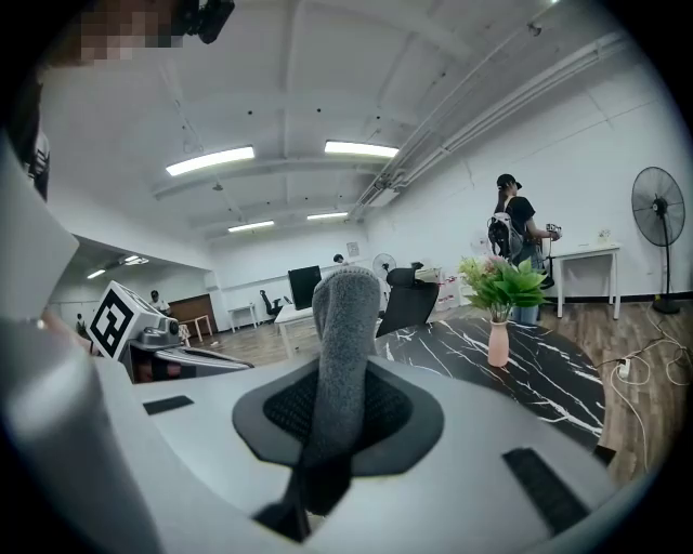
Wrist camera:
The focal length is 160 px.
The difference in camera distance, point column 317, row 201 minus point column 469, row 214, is 2.15 meters.
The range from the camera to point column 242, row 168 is 2.32 meters.
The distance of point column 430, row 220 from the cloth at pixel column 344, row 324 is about 3.97 meters.
